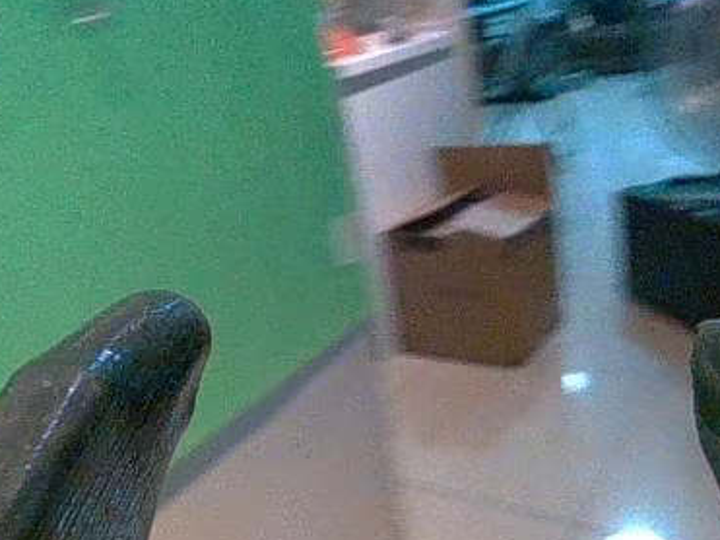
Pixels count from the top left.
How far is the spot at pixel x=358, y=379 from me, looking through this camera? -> Approximately 73.2 centimetres.
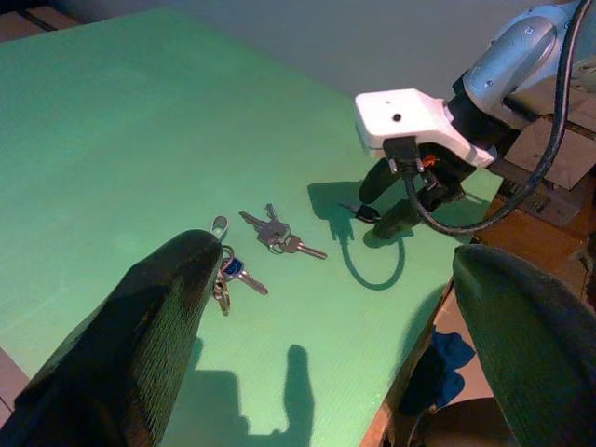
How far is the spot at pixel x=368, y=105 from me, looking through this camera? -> Approximately 25.9 centimetres.
